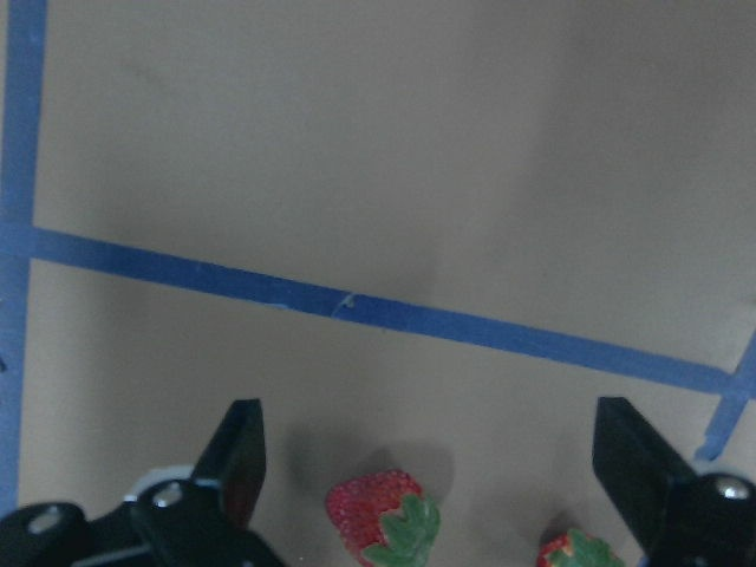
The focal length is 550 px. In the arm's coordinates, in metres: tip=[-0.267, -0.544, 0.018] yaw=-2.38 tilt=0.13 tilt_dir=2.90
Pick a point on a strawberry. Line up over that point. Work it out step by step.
Strawberry: at (382, 514)
Spot straight below the gripper: (418, 378)
Offset right in the picture ≈ -0.014 m
Offset up in the picture ≈ -0.032 m
Picture right, in the arm's axes = (cos(yaw), sin(yaw)) = (cos(-2.38), sin(-2.38)) = (-0.724, -0.690)
Picture up, in the arm's axes = (-sin(yaw), cos(yaw)) = (0.690, -0.724)
Move = offset right · picture right + offset up · picture up = -0.014 · (-0.724, -0.690) + (-0.032) · (0.690, -0.724) = (-0.012, 0.033) m
Goal = tip + move = (-0.267, -0.544) + (-0.012, 0.033) = (-0.279, -0.511) m
Distance to move = √((-0.012)² + 0.033²) = 0.035 m
Lined up to begin with (within 0.02 m)? 0.035 ≥ 0.02, so no
